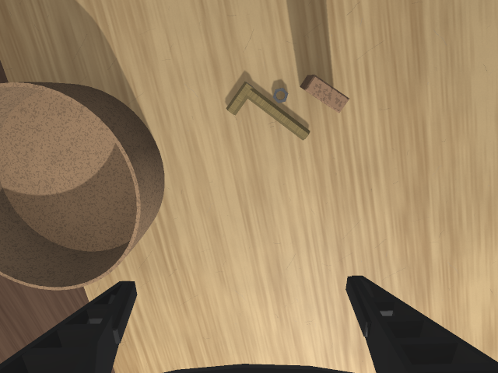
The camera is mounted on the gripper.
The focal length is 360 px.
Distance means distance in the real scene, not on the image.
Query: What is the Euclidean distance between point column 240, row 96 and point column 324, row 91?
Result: 0.078 meters
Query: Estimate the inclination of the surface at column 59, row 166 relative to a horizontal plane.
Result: 0°
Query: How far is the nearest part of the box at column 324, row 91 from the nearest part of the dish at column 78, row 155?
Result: 0.114 meters
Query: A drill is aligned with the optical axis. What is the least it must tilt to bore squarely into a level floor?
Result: 18°
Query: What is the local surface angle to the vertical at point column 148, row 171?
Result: 1°
